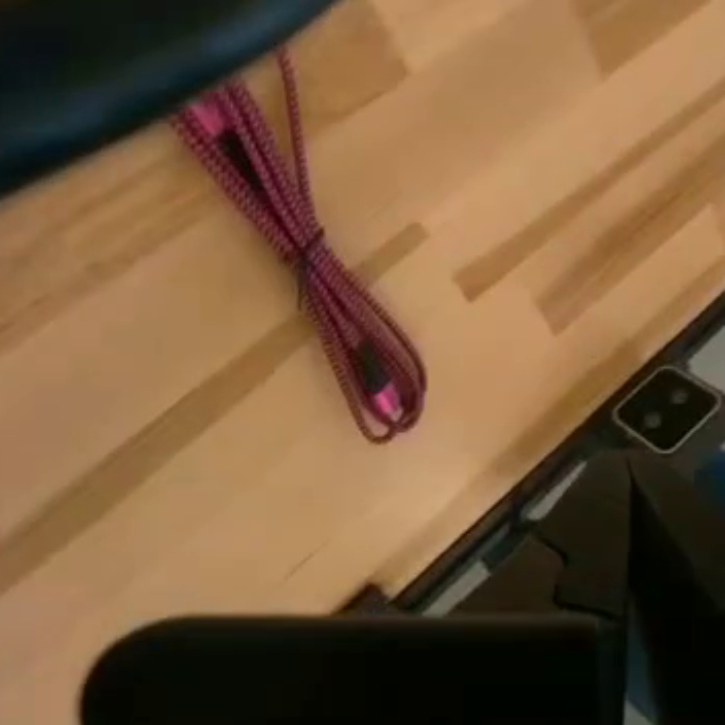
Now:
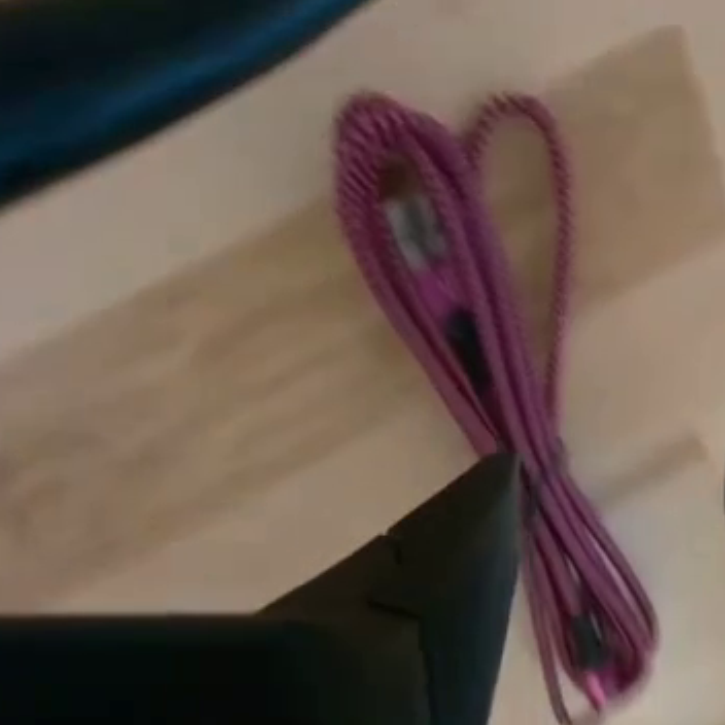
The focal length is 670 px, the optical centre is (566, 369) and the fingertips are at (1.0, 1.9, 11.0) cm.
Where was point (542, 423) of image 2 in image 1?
[303, 210]
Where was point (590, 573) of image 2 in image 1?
[362, 320]
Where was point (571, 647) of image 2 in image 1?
[359, 376]
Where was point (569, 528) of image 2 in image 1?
[339, 286]
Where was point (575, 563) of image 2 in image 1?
[349, 311]
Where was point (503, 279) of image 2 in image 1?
[253, 111]
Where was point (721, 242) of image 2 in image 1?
[401, 83]
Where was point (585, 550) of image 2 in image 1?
[355, 303]
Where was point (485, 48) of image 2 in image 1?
out of view
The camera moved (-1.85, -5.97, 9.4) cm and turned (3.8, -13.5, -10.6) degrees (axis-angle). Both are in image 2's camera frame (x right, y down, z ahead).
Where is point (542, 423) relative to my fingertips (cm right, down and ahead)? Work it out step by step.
Match in image 1: (303, 210)
Lens distortion: small
Corrected for the turn = (303, 210) rotated by (-3.8, 13.5, 10.6) degrees = (501, 235)
Shift in y = 235 − 423 = -188 px
Pixels from centre = 235 − 369 = -134 px
Depth = (focal length × move down − pixels from centre × move ahead) / shift = (670 × (-5.97) − (-134) × 9.4) / (-188) = (-3999.9 − (-1259.6)) / (-188) = -2740.3 / (-188) = 14.6 cm
Right of the camera = (x − centre x) × depth / focal length = (542 − 566) × 14.6 / 670 = -0.5 cm
Down from the camera = (y − centre y) × depth / focal length = (423 − 369) × 14.6 / 670 = 1.2 cm
From the fingertips = (right, down, depth) − fingertips = (-0.5, 1.2, 14.6) − (1.0, 1.9, 11.0) = (-1.5, -0.7, 3.6) cm
If I closed now, would that point be between the fingertips? no
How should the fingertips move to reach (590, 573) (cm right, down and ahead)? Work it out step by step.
Match in image 1: (362, 320)
Lens distortion: small
Corrected for the turn = (362, 320) rotated by (-3.8, 13.5, 10.6) degrees = (533, 345)
Shift in y = 345 − 573 = -228 px
Pixels from centre = 345 − 369 = -24 px
Depth = (focal length × move down − pixels from centre × move ahead) / shift = (670 × (-5.97) − (-24) × 9.4) / (-228) = (-3999.9 − (-225.6)) / (-228) = -3774.3 / (-228) = 16.6 cm
Right of the camera = (x − centre x) × depth / focal length = (590 − 566) × 16.6 / 670 = 0.6 cm
Down from the camera = (y − centre y) × depth / focal length = (573 − 369) × 16.6 / 670 = 5.1 cm
From the fingertips = (right, down, depth) − fingertips = (0.6, 5.1, 16.6) − (1.0, 1.9, 11.0) = (-0.4, 3.2, 5.6) cm
If I closed now, would that point be between the fingertips? no
